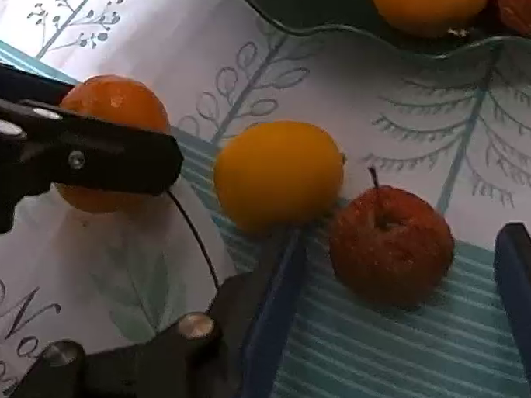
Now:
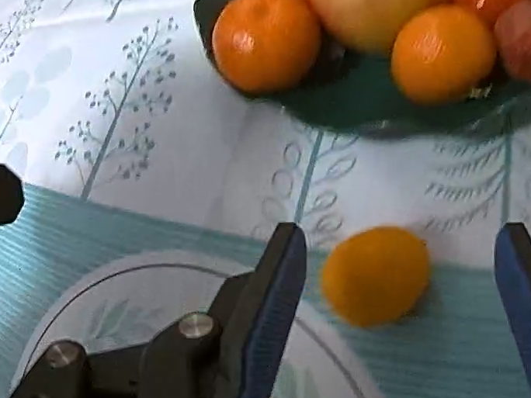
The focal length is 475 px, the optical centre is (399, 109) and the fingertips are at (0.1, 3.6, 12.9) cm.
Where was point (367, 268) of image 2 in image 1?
[264, 164]
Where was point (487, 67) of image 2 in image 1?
[477, 5]
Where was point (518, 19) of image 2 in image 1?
out of view
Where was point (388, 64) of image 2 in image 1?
out of view
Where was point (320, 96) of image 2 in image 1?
out of view
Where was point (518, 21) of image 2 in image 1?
out of view
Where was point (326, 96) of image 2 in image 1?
out of view
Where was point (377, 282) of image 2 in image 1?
[270, 183]
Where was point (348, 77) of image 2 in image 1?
out of view
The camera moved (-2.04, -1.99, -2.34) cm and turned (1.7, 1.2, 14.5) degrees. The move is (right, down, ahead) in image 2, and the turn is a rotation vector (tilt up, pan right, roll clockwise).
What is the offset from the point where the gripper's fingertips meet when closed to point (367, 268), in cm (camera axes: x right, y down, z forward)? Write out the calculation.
Match in image 1: (264, 164)
Lens distortion: small
Without the rotation = (264, 164) rotated by (-1.7, -1.2, -14.5) degrees = (273, 212)
Disparity in x = 273 - 367 = -94 px
Pixels from centre = 273 - 399 = -126 px
Depth = (focal length · move right - pixels from centre · move ahead) / disparity = (475 · (-2.04) - (-126) · (-2.34)) / (-94) = (-969 - 294.84) / (-94) = -1263.84 / (-94) = 13.4 cm
Right of the camera ≈ -0.9 cm
Down from the camera ≈ 4.7 cm
From the fingertips = (right, down, depth) - fingertips = (-0.9, 4.7, 13.4) - (0.1, 3.6, 12.9) = (-1.0, 1.1, 0.5) cm
Would the fingertips close on that exact spot? maybe
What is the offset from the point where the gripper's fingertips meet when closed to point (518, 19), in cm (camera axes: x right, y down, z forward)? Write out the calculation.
Match in image 1: out of view, so can't triangulate
Depth ≈ 17.2 cm
Right of the camera ≈ 4.5 cm
Down from the camera ≈ -3.4 cm
From the fingertips = (right, down, depth) - fingertips = (4.5, -3.4, 17.2) - (0.1, 3.6, 12.9) = (4.4, -7.0, 4.3) cm
Would the fingertips close on that exact spot? no
